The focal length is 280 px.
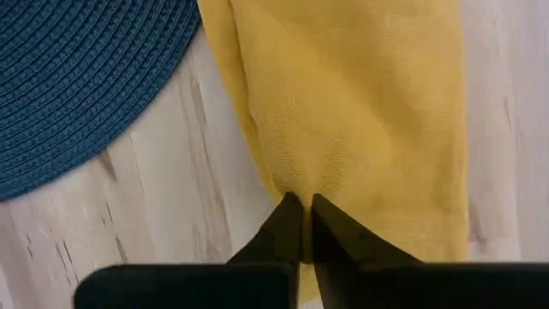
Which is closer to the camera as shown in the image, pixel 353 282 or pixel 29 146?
pixel 353 282

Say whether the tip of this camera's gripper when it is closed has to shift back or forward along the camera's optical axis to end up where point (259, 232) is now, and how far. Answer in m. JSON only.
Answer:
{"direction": "back", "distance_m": 0.037}

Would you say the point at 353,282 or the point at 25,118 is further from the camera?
the point at 25,118

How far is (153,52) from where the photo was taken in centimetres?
14.8

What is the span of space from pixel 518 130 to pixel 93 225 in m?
0.25

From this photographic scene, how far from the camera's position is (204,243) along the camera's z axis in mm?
160

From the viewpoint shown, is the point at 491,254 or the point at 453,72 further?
the point at 491,254

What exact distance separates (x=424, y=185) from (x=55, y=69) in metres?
0.21

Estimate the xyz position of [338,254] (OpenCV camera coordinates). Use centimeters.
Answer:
(1.5, 2.4, 6.6)

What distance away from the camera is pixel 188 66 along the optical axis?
15.0cm

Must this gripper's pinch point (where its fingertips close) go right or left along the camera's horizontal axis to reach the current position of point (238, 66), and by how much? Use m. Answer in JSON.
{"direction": "left", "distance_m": 0.029}

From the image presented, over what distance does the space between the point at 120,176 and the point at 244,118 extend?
8.0cm

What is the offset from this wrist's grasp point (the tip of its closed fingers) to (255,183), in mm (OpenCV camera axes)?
(-23, -3, 48)

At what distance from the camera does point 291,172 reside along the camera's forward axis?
113mm

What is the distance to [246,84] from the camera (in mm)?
137

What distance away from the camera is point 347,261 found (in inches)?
2.37

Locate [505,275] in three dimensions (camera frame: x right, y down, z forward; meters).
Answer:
(0.028, 0.015, 0.034)

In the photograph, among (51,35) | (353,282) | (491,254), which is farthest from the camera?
(491,254)

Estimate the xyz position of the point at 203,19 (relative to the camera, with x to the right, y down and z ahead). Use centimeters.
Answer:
(-3.6, -6.7, 13.4)

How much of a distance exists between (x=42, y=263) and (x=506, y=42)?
0.29m

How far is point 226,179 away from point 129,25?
3.84 inches

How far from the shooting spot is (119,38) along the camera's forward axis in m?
0.15

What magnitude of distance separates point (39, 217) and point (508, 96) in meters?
0.28

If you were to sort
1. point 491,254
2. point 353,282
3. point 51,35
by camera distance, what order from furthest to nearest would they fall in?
point 491,254
point 51,35
point 353,282

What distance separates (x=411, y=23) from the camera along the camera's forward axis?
135mm

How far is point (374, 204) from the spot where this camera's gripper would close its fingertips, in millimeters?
50

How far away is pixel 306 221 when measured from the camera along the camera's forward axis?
0.09 meters
